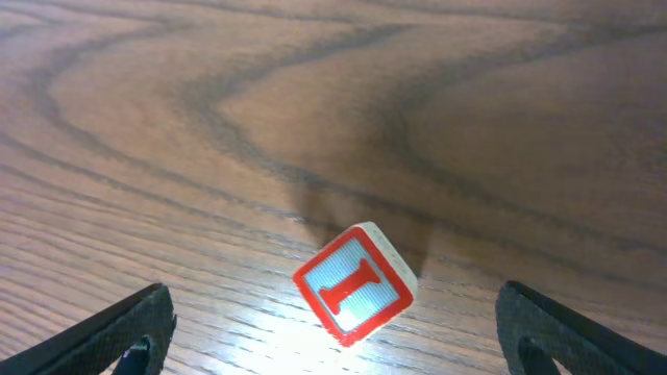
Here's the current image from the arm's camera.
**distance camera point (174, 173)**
16 cm

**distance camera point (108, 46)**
18 cm

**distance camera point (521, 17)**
13 cm

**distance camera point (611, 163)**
12 cm

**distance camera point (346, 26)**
14 cm

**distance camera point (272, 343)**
14 cm

